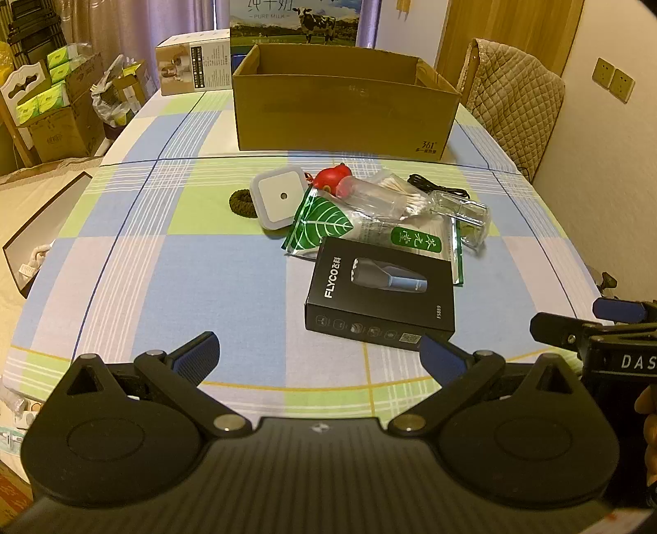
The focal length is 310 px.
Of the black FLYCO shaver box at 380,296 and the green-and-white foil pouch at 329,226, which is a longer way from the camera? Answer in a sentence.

Between the black FLYCO shaver box at 380,296 and the green-and-white foil pouch at 329,226, the object deeper in the scene is the green-and-white foil pouch.

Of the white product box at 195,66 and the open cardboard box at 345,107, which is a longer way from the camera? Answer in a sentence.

Between the white product box at 195,66 and the open cardboard box at 345,107, the object deeper in the scene is the white product box.

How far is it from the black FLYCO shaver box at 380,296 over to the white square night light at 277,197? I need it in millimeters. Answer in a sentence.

As the crow flies, the black FLYCO shaver box at 380,296 to the white square night light at 277,197 is 160 mm.

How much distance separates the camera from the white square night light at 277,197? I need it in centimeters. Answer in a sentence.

The white square night light at 277,197 appears at a camera distance of 33.0 cm.

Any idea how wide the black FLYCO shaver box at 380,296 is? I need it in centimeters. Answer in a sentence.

Width-wise, the black FLYCO shaver box at 380,296 comes in at 8.9 cm.

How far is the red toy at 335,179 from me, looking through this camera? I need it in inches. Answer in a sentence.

The range from the camera to the red toy at 335,179 is 14.1 in.

